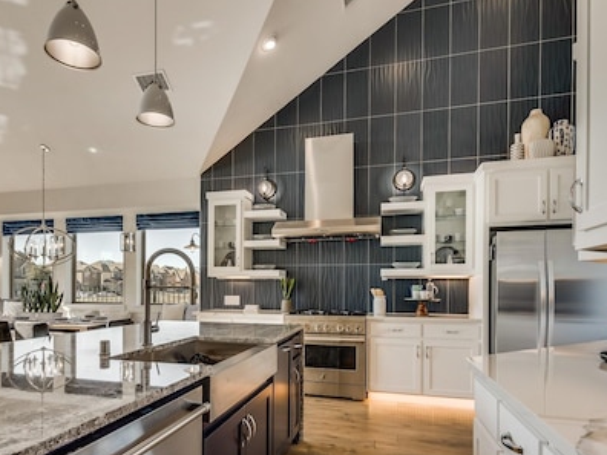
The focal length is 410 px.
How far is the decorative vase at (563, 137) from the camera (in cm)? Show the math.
Edges: (563, 119), (563, 155)
Real size ≈ 32.7 cm
Size in pixels = 155 − 119 = 36 px
Distance from the camera = focal length × real size ÷ size in pixels = 410 × 32.7 ÷ 36 = 372.4 cm
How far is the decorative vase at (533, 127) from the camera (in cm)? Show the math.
Edges: (540, 108), (526, 146)
Real size ≈ 37.0 cm
Size in pixels = √((540 − 526)² + (146 − 108)²) = 40 px
Distance from the camera = focal length × real size ÷ size in pixels = 410 × 37.0 ÷ 40 = 379.2 cm
